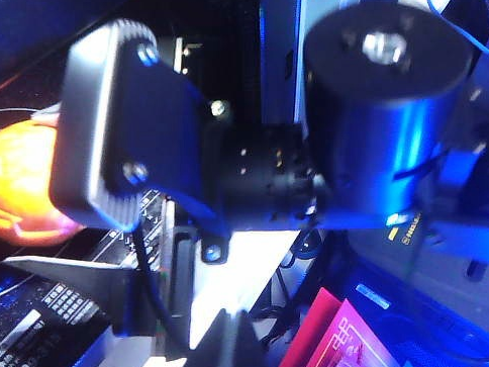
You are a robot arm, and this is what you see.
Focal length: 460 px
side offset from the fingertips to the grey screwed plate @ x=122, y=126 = 4.2 cm to the left
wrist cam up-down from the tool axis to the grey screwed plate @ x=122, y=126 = 0.8 cm up
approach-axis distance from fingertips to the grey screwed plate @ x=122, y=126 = 6.8 cm
